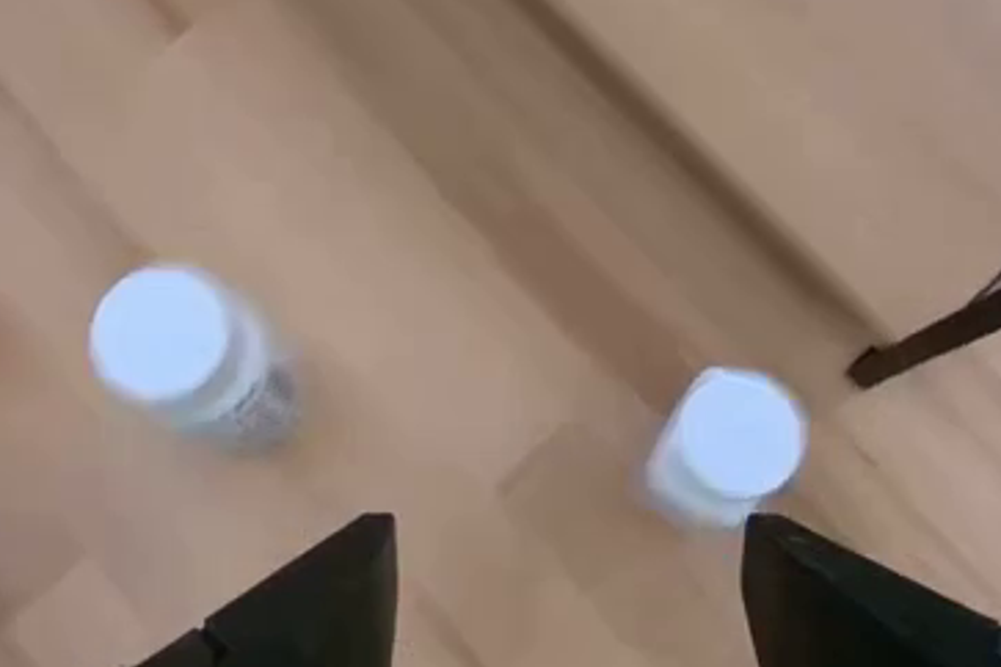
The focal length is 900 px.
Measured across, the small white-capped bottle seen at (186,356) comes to 5 cm.
